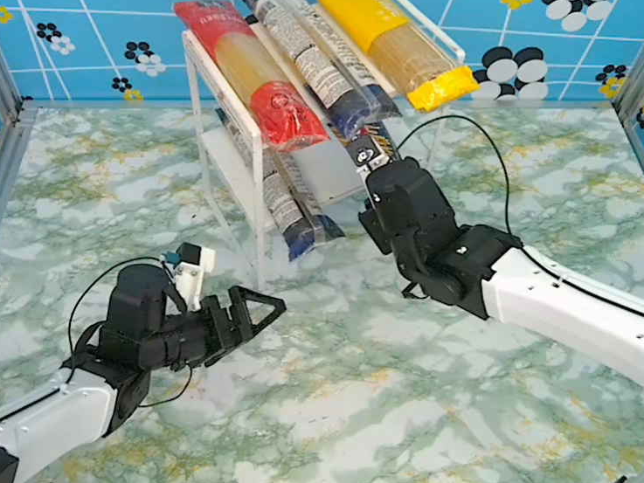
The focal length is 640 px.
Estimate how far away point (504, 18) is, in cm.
112.3
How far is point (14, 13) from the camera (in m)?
1.11
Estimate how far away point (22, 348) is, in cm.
92.4
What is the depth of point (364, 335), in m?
0.94
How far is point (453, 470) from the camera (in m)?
0.82
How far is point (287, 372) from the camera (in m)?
0.90
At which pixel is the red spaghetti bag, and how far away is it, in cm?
(285, 119), 68.3 cm
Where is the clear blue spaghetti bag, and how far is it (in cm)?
(287, 19), 81.3 cm
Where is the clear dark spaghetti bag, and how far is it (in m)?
(293, 200), 0.846 m
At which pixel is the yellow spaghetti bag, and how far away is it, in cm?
(406, 44), 78.0 cm
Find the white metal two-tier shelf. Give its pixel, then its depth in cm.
(226, 160), 89.3 cm
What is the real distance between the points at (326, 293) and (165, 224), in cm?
28.8
